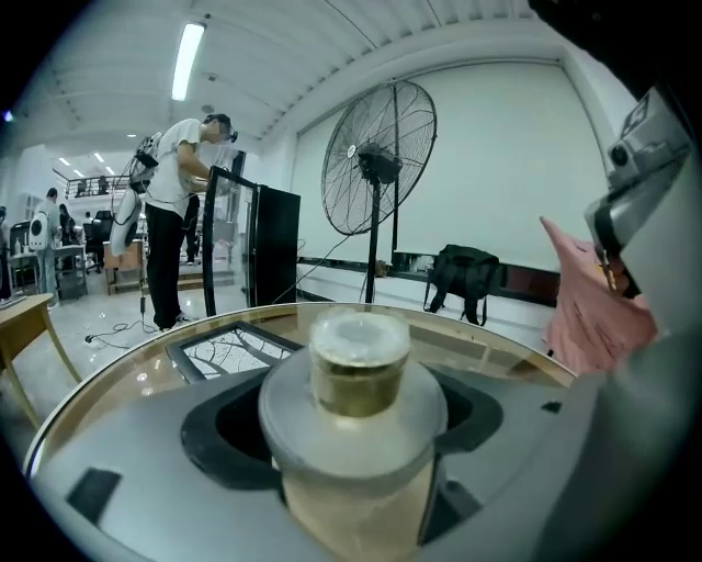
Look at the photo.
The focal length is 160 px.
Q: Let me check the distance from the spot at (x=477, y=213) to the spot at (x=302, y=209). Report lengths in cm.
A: 217.1
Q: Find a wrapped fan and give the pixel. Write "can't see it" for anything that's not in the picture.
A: can't see it
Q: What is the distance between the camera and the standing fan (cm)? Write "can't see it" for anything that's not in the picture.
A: 69.4
